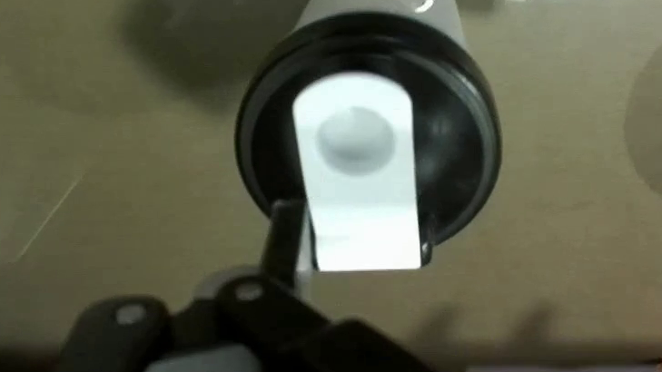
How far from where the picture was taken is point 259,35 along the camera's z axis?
422 mm

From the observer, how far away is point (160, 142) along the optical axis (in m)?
0.480

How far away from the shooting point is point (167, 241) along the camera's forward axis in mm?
536

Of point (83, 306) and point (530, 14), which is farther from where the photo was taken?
point (83, 306)

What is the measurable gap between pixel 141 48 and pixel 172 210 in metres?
0.134

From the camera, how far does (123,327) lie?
0.106 m

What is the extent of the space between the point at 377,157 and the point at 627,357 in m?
0.454

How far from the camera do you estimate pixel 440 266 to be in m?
0.520

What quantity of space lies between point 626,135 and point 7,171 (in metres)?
0.445

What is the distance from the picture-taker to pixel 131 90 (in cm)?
45.7

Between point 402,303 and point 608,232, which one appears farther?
point 402,303

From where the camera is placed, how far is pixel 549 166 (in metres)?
0.455

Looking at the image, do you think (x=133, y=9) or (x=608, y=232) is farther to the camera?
(x=608, y=232)

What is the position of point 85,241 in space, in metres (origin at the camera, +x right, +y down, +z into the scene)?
(-0.195, 0.044, 0.546)

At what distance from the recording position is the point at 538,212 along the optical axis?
0.480 m

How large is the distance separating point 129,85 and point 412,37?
29.3 centimetres

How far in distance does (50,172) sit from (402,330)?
0.306 m

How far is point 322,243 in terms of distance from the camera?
0.710 ft

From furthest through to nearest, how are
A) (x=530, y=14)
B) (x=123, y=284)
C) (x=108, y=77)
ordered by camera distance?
(x=123, y=284) > (x=108, y=77) > (x=530, y=14)

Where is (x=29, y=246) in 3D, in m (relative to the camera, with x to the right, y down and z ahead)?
(-0.243, 0.048, 0.555)

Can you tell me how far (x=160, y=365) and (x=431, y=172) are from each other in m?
0.137

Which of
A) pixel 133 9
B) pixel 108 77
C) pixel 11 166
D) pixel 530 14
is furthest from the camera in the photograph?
pixel 11 166

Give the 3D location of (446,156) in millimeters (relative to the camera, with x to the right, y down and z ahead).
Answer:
(39, -10, 221)
